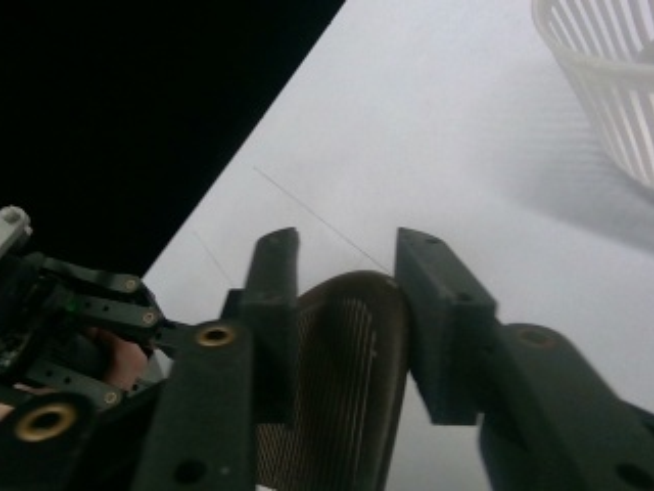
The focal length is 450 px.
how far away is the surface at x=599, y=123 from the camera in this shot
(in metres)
0.190

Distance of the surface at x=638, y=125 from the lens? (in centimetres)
16.7

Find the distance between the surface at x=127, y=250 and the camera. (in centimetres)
113.3

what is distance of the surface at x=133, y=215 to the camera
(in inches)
44.0

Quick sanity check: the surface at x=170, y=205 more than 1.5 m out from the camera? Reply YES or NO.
NO

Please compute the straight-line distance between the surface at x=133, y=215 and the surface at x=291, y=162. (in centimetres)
84.1

